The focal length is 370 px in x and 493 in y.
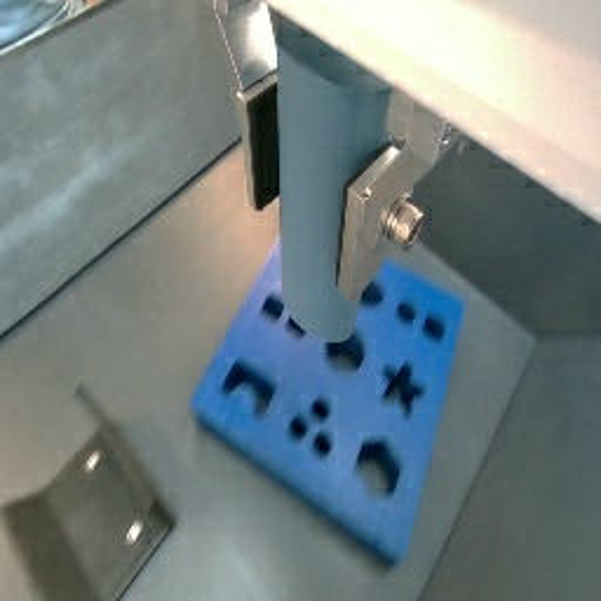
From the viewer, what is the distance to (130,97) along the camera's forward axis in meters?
0.522

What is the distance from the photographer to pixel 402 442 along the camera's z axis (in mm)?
356

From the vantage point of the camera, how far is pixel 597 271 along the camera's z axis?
393 mm

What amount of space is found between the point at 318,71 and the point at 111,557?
0.386m

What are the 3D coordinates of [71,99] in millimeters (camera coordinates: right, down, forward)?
(-297, -201, 485)

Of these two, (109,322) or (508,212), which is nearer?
(508,212)

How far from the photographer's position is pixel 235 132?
607 millimetres

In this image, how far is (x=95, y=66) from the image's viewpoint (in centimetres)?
49.9

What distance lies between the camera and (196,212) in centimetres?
54.4

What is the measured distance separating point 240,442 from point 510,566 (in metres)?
0.251

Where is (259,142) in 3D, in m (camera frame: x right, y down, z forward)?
(-0.012, -0.043, 0.133)

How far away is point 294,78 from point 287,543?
1.127ft

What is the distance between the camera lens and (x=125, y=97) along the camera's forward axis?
0.519m

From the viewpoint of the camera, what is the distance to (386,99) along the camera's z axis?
10.5 cm

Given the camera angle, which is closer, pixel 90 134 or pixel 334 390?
pixel 334 390

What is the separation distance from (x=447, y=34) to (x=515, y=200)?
43.3cm

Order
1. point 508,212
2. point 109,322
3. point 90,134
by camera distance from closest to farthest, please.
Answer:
point 508,212, point 109,322, point 90,134

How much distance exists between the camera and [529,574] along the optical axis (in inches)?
11.78

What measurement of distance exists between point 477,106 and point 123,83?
22.44 inches

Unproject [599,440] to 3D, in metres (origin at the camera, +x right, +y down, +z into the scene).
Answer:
(0.281, 0.097, 0.334)

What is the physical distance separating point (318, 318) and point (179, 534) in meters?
0.291

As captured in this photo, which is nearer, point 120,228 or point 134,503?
point 134,503

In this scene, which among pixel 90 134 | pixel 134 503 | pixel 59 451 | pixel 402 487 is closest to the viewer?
pixel 402 487
